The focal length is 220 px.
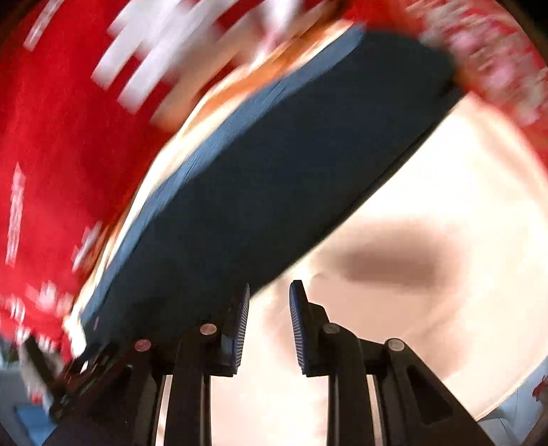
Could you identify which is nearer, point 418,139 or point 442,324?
point 442,324

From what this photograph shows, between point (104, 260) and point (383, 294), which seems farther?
point (104, 260)

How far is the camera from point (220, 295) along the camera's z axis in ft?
0.616

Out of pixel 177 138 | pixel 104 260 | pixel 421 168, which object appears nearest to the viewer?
pixel 421 168

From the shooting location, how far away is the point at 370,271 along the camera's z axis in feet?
0.458

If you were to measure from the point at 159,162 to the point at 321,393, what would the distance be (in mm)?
322

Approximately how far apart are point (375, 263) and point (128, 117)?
0.956 feet

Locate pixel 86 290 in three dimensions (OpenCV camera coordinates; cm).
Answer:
(-46.1, 16.0, 36.8)

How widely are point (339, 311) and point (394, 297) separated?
0.041 meters

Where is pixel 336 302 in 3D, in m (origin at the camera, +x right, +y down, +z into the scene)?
(0.046, 0.057, 0.146)

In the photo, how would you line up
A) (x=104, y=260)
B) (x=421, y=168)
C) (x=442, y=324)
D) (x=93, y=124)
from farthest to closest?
(x=104, y=260) > (x=93, y=124) > (x=421, y=168) > (x=442, y=324)

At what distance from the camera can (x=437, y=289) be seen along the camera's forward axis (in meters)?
0.115

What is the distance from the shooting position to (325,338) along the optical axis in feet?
0.225

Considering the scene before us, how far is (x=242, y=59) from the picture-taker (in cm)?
21.0

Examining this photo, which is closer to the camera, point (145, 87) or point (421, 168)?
point (421, 168)

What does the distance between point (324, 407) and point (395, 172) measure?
0.195 metres

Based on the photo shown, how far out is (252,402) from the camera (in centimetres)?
15.3

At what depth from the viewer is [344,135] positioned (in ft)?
0.541

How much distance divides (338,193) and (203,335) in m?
0.135

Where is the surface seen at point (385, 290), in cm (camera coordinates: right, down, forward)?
(7.8, 4.5, 13.2)

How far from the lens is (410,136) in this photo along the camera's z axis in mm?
143

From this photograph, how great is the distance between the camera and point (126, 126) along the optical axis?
0.656 feet

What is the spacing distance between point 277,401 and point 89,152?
0.348m
